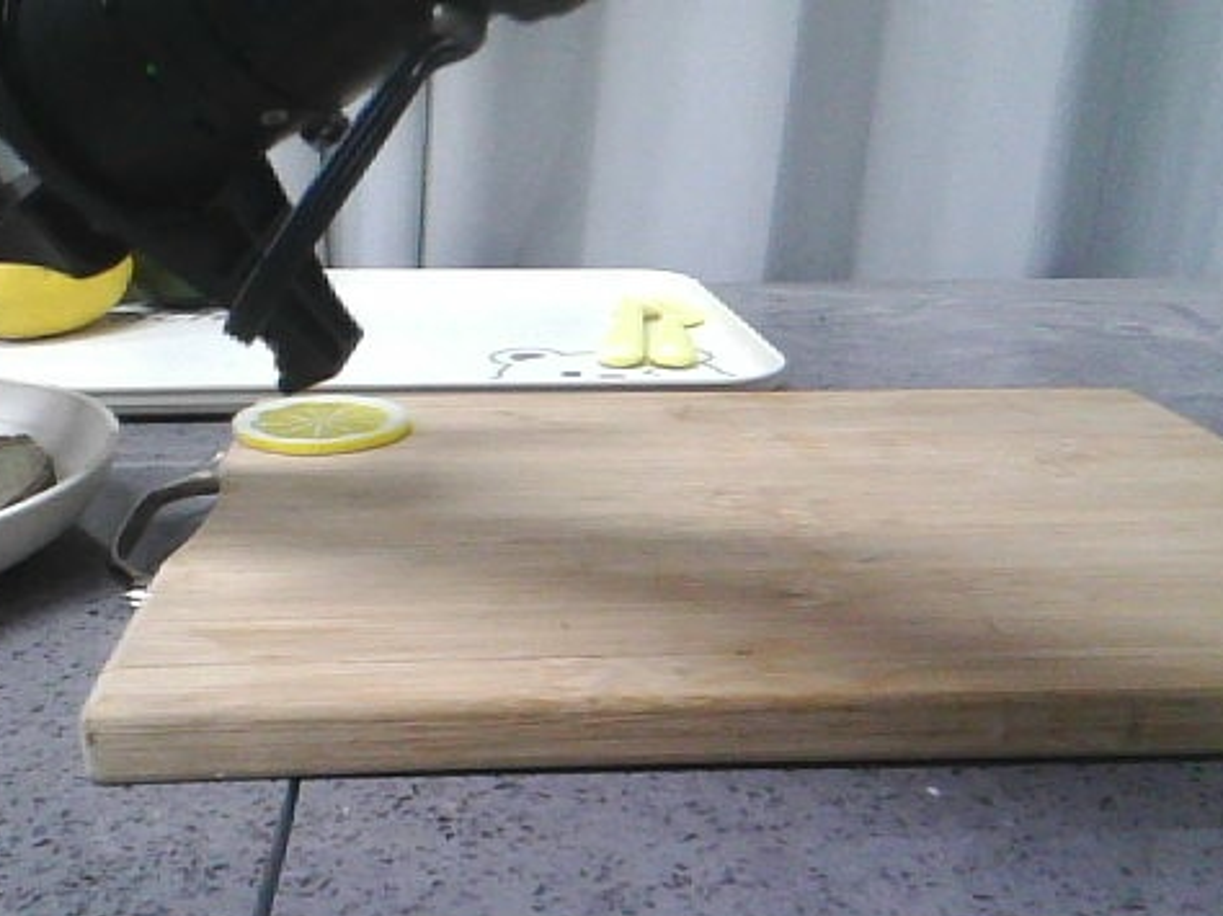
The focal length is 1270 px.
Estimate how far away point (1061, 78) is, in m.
0.78
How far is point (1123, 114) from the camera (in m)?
0.86
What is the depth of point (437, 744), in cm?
25.6
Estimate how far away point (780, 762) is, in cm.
25.9
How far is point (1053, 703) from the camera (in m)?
0.26
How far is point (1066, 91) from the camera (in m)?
0.79
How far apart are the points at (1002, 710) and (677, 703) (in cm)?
6.7
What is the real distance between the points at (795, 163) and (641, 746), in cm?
65.1
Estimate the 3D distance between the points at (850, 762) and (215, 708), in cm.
12.9
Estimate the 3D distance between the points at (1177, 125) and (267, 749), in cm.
82.4
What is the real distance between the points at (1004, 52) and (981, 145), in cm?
5.4
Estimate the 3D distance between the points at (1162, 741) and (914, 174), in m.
0.67
